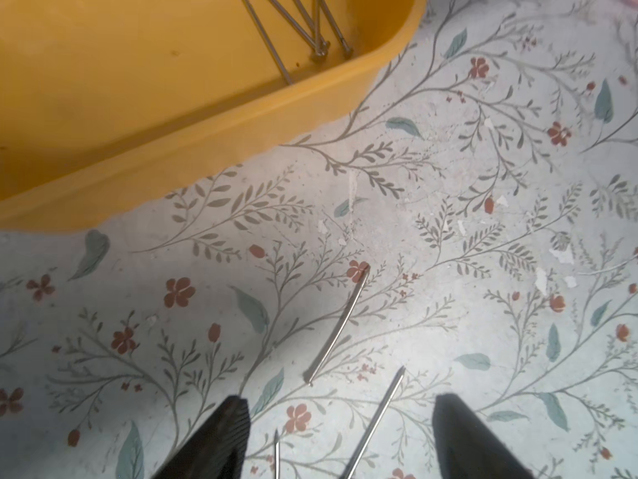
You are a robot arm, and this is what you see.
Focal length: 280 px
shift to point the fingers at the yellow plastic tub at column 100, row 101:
0.132 metres to the left, then 0.087 metres up
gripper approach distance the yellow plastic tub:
0.112 metres
